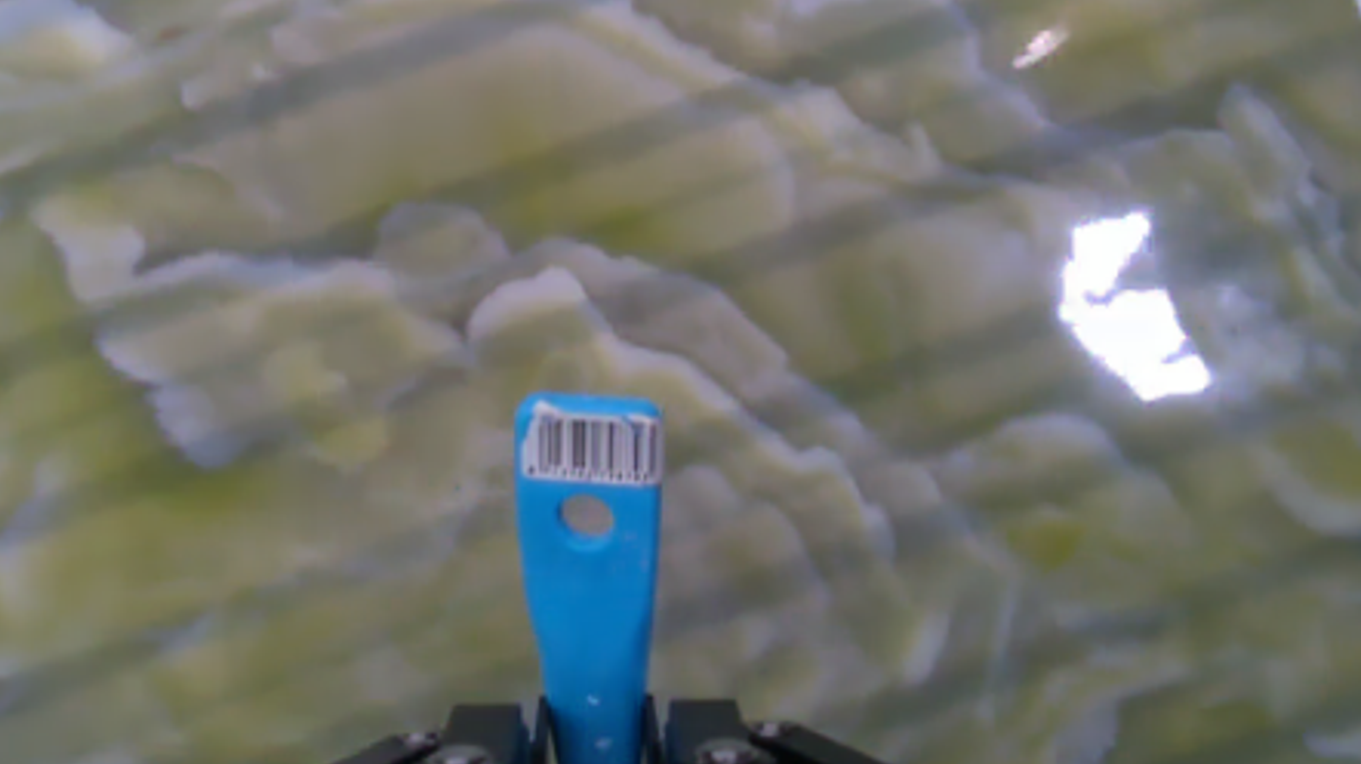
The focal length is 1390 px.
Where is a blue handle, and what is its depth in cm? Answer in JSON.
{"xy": [589, 438], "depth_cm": 15.6}
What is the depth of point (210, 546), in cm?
35.8
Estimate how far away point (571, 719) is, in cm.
15.7
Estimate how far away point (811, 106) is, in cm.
35.9
